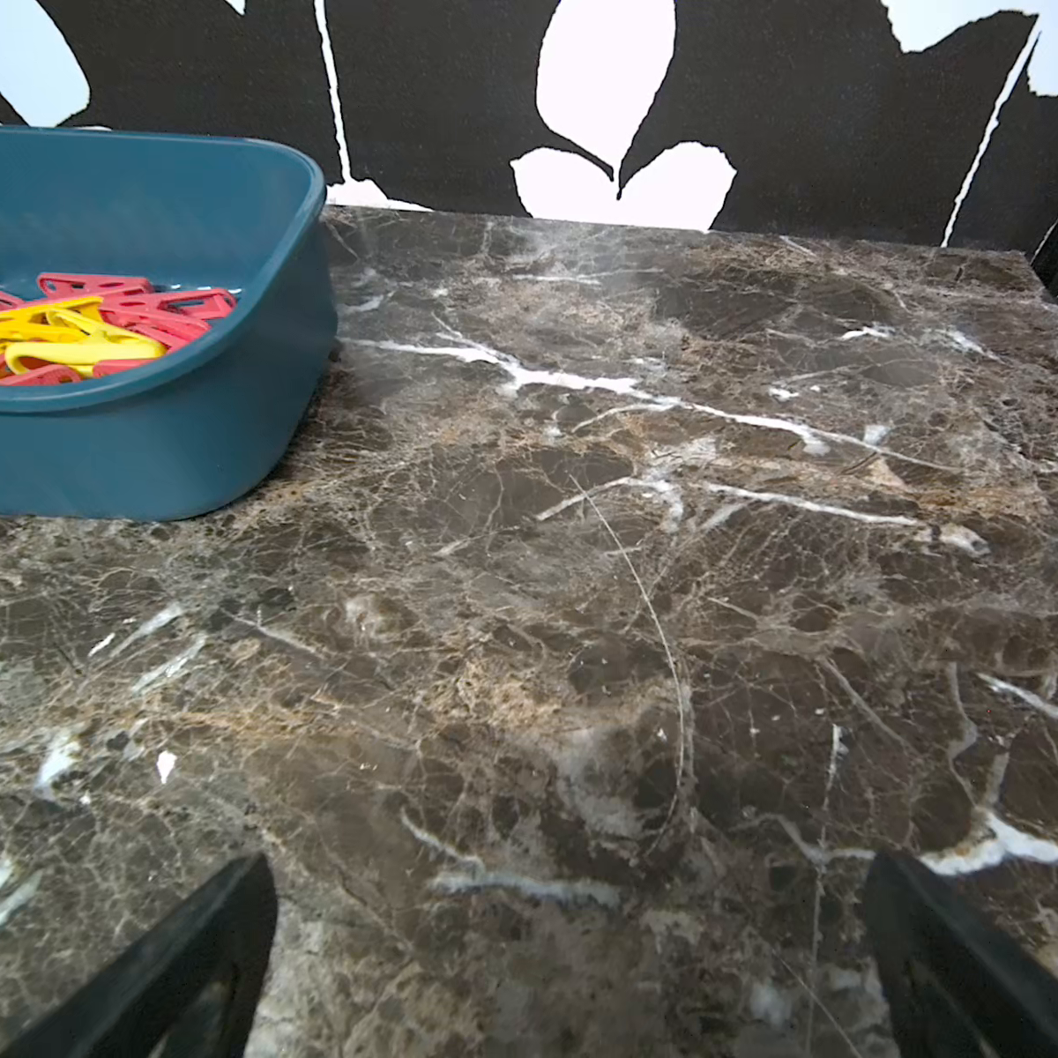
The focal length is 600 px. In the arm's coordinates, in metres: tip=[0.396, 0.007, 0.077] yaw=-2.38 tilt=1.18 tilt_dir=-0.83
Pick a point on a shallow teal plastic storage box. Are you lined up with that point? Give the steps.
Shallow teal plastic storage box: at (149, 443)
Spot straight below the gripper: (552, 957)
Gap right in the picture ~ -0.131 m
Gap up in the picture ~ 0.119 m
Picture right, in the arm's axes = (cos(yaw), sin(yaw)) = (cos(-2.38), sin(-2.38)) = (-0.724, -0.690)
Picture up, in the arm's axes = (-sin(yaw), cos(yaw)) = (0.690, -0.724)
Move = gap right * picture right + gap up * picture up = -0.131 * (-0.724, -0.690) + 0.119 * (0.690, -0.724) = (0.177, 0.004) m
Target = tip + move = (0.396, 0.007) + (0.177, 0.004) = (0.573, 0.011) m
Length of the move = sqrt(0.177**2 + 0.004**2) = 0.177 m
Lined up (within 0.02 m)? 0.177 >= 0.02, so no
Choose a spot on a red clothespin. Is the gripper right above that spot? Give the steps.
Red clothespin: at (67, 284)
Spot straight below the gripper: (552, 957)
Gap right in the picture ~ -0.247 m
Gap up in the picture ~ 0.259 m
Picture right, in the arm's axes = (cos(yaw), sin(yaw)) = (cos(-2.38), sin(-2.38)) = (-0.724, -0.690)
Picture up, in the arm's axes = (-sin(yaw), cos(yaw)) = (0.690, -0.724)
Move = gap right * picture right + gap up * picture up = -0.247 * (-0.724, -0.690) + 0.259 * (0.690, -0.724) = (0.358, -0.017) m
Target = tip + move = (0.396, 0.007) + (0.358, -0.017) = (0.754, -0.010) m
Length of the move = sqrt(0.358**2 + (-0.017)**2) = 0.358 m
Lined up (within 0.02 m)? 0.358 >= 0.02, so no
